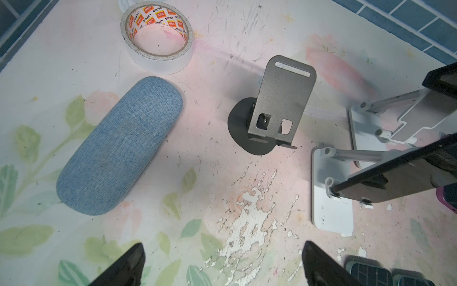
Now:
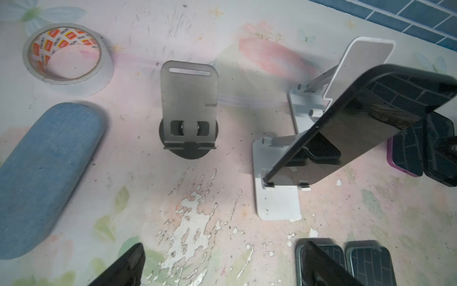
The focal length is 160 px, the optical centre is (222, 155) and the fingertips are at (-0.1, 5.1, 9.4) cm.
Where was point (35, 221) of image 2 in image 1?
[120, 184]
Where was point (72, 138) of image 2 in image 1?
[159, 111]
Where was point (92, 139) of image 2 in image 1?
[175, 116]
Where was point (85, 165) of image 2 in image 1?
[162, 140]
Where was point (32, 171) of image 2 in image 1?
[123, 135]
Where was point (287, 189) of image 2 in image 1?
[342, 203]
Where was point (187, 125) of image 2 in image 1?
[273, 120]
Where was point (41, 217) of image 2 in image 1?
[125, 181]
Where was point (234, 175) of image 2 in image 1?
[292, 178]
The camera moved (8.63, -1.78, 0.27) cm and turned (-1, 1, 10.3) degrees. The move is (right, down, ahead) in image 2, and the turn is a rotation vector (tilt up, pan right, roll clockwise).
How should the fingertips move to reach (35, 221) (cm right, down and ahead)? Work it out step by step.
Same point in image 1: (120, 184)
Lens distortion: small
With the camera's turn undone = (120, 184) rotated by (1, -1, -10.3) degrees = (123, 200)
Parallax in x = 123 − 35 = 88 px
Pixels from centre = 123 − 222 = -99 px
Depth = (focal length × move right − pixels from centre × move ahead) ÷ parallax = (160 × 8.63 − (-99) × 0.27) ÷ 88 = (1380.8 − (-26.73)) ÷ 88 = 1407.53 ÷ 88 = 16.0 cm
Right of the camera ≈ -18.8 cm
Down from the camera ≈ 6.0 cm
Offset = (right, down, depth) − fingertips = (-18.8, 6.0, 16.0) − (-0.1, 5.1, 9.4) = (-18.7, 0.9, 6.6) cm
If I closed now, would that point be between the fingertips? no
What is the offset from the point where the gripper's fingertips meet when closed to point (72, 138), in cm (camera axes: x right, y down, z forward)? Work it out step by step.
Same point in image 1: (159, 111)
Lens distortion: small
With the camera's turn undone = (159, 111) rotated by (1, -1, -10.3) degrees = (148, 120)
Parallax in x = 148 − 72 = 76 px
Pixels from centre = 148 − 222 = -74 px
Depth = (focal length × move right − pixels from centre × move ahead) ÷ parallax = (160 × 8.63 − (-74) × 0.27) ÷ 76 = (1380.8 − (-19.98)) ÷ 76 = 1400.78 ÷ 76 = 18.4 cm
Right of the camera = (x − centre x) × depth ÷ focal length = (72 − 222) × 18.4 ÷ 160 = -17.2 cm
Down from the camera = (y − centre y) × depth ÷ focal length = (138 − 155) × 18.4 ÷ 160 = -2.0 cm
Offset = (right, down, depth) − fingertips = (-17.2, -2.0, 18.4) − (-0.1, 5.1, 9.4) = (-17.1, -7.1, 9.0) cm
If I closed now, would that point be between the fingertips? no
